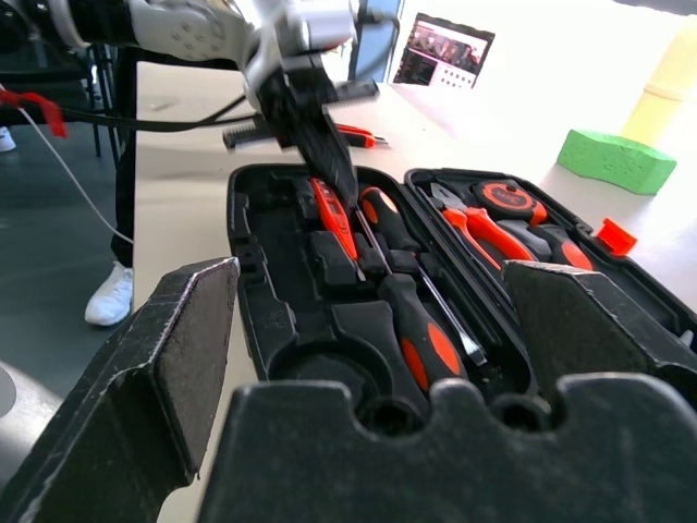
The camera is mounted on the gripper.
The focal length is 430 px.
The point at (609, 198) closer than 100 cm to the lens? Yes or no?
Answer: Yes
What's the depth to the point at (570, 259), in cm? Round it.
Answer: 32
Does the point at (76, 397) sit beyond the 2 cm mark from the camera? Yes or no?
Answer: Yes
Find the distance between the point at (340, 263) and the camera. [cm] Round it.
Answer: 27
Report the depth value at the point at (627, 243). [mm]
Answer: 347
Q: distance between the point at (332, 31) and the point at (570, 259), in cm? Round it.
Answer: 24
